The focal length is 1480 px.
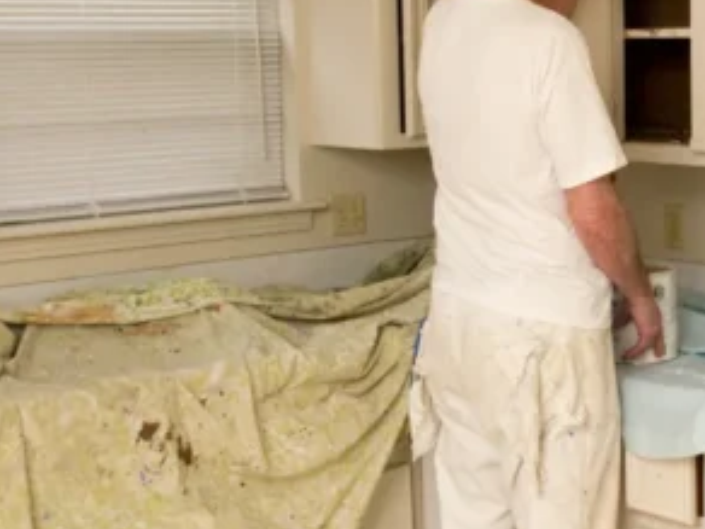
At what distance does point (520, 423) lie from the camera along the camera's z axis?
2.59m

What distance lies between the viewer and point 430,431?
2901 millimetres

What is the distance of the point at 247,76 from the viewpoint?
3.64 metres

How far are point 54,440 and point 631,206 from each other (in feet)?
4.96

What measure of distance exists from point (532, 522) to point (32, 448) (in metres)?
0.87

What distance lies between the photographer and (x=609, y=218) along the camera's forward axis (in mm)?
2529

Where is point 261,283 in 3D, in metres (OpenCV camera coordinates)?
(-0.21, 0.04, 3.64)

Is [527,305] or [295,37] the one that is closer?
[527,305]

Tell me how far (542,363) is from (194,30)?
1.39 metres

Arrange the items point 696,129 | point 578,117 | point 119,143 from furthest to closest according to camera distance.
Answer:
1. point 119,143
2. point 696,129
3. point 578,117

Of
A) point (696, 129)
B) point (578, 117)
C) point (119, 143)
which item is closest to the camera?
point (578, 117)

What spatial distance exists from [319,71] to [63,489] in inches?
51.7

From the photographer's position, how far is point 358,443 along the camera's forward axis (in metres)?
3.01

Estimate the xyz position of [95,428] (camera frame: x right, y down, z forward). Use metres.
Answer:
(-0.45, 0.29, 2.73)

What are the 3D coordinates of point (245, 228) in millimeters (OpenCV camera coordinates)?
(-251, -88, 3600)

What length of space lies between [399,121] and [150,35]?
601 mm

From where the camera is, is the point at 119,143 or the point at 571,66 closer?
the point at 571,66

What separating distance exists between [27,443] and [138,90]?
3.54ft

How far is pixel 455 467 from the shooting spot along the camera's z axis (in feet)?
9.28

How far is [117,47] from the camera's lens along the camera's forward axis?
344 centimetres

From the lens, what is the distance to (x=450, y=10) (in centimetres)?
267

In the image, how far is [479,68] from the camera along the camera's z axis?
8.39 feet
